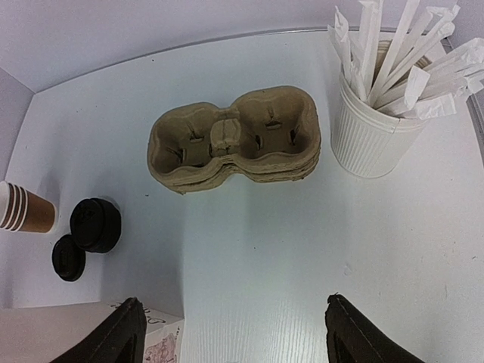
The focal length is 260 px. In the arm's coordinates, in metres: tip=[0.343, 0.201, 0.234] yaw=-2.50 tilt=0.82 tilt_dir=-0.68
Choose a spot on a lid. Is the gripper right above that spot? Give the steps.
Lid: pixel (68, 256)
Spot straight below the gripper: (283, 280)
Offset right in the picture ≈ -0.367 m
Offset up in the picture ≈ 0.021 m
Picture right, in the arm's axes = (cos(yaw), sin(yaw)) = (cos(-2.50), sin(-2.50)) = (-0.801, -0.598)
Picture up, in the arm's axes = (-sin(yaw), cos(yaw)) = (0.598, -0.801)
Move = offset right · picture right + offset up · picture up = -0.367 · (-0.801, -0.598) + 0.021 · (0.598, -0.801) = (0.307, 0.203) m
New position = tip + move = (0.343, 0.201) + (0.307, 0.203) = (0.650, 0.404) m
Length of the move = √(0.307² + 0.203²) = 0.368 m
Lined up (within 0.02 m)? 0.368 ≥ 0.02, so no
